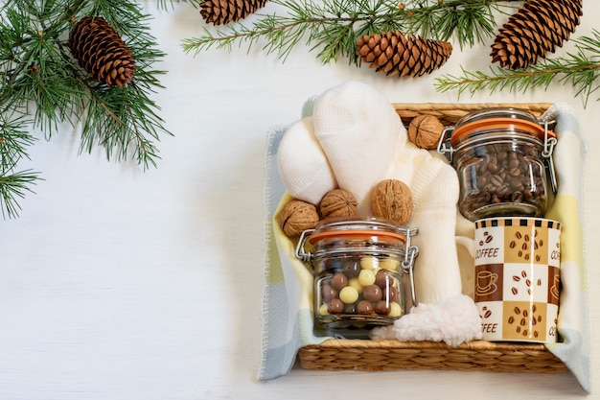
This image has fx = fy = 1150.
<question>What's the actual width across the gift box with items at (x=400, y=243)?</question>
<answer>296 mm</answer>
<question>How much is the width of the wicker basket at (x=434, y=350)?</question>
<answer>233 mm</answer>
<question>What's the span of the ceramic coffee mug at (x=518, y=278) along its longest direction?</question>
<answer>104 mm</answer>
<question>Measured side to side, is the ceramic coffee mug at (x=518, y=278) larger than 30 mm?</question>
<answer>Yes</answer>
